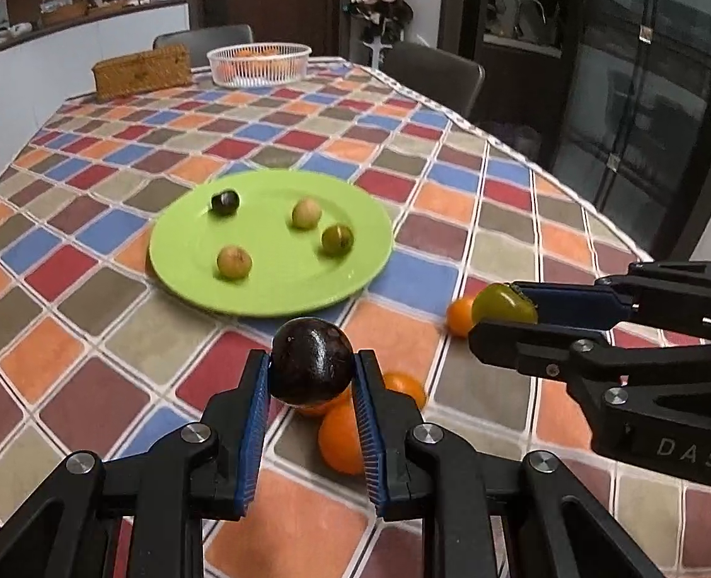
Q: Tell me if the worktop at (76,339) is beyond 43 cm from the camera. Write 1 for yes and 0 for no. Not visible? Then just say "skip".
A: 0.
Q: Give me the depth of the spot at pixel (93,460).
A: Estimated at 6.2 cm.
